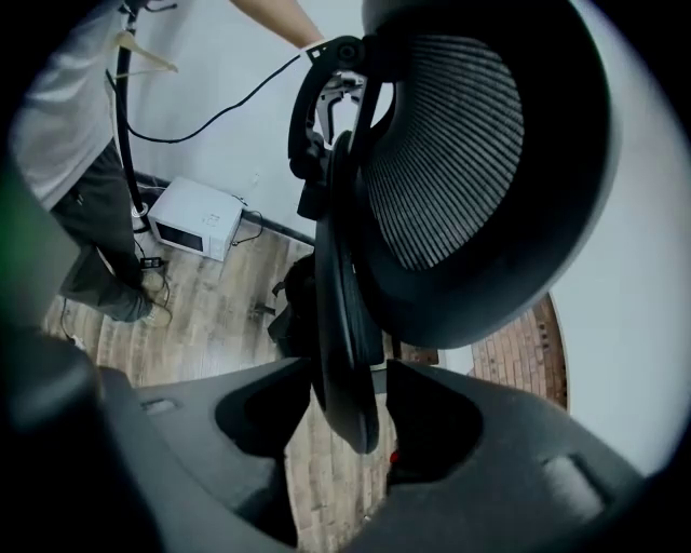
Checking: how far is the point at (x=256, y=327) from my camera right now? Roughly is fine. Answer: The camera is 0.93 m from the point at (x=256, y=327).
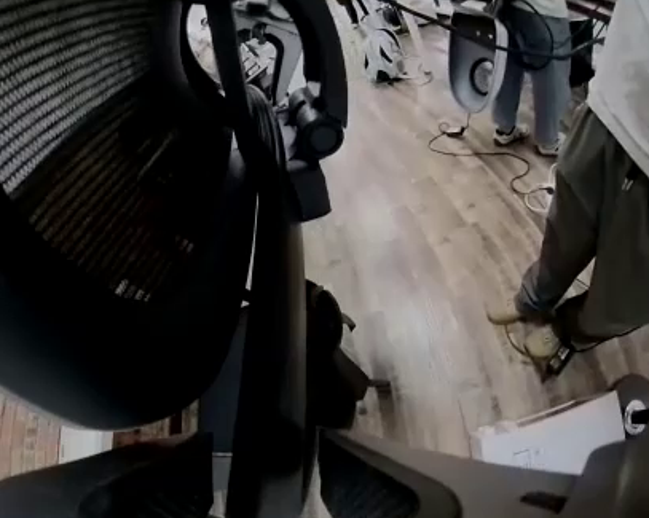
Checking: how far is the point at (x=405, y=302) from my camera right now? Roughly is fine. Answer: The camera is 1.13 m from the point at (x=405, y=302).
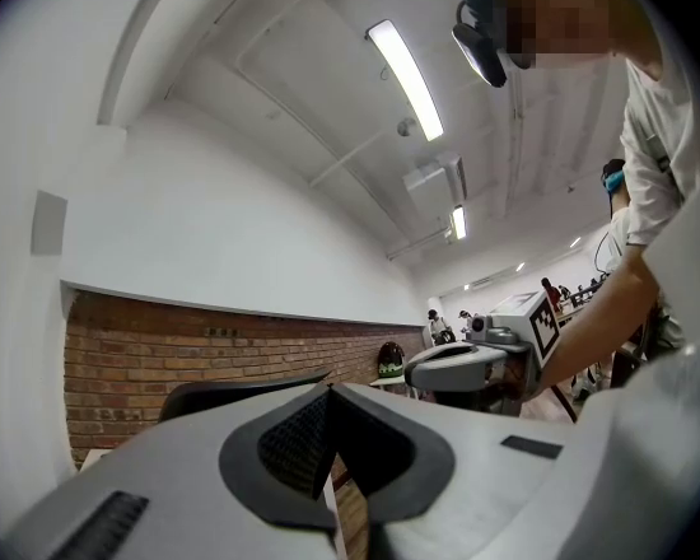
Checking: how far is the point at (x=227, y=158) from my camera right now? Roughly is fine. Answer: The camera is 1.31 m from the point at (x=227, y=158).
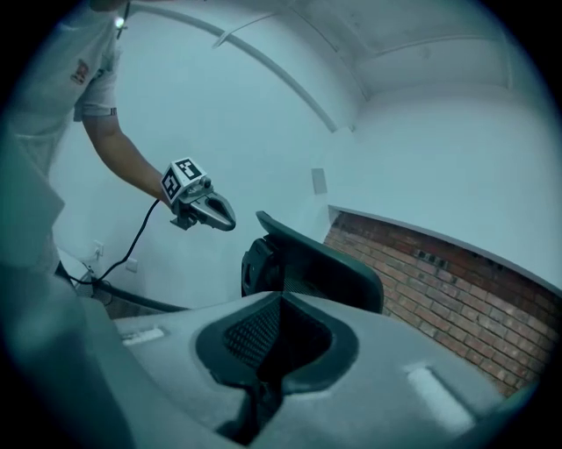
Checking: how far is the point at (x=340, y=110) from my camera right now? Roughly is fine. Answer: The camera is 1.09 m from the point at (x=340, y=110).
